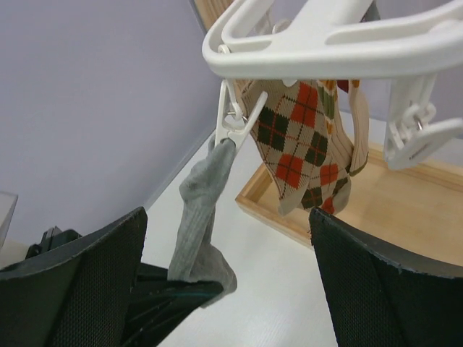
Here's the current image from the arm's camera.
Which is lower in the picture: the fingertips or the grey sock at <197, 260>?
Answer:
The grey sock at <197, 260>
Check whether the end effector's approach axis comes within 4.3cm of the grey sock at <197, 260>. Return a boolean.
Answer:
False
